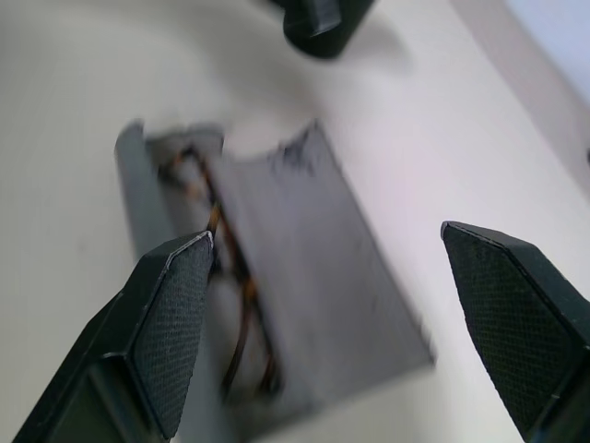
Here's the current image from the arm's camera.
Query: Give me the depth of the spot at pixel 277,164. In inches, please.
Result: 9.5 in
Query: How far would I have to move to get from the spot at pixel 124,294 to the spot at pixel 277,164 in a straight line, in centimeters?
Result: 18.3 cm
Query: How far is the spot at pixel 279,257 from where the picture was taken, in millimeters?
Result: 205 mm
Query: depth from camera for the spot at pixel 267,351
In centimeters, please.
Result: 17.4 cm
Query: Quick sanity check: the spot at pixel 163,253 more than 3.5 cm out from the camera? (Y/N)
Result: Y
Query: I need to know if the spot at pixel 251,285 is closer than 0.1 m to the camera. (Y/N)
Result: N
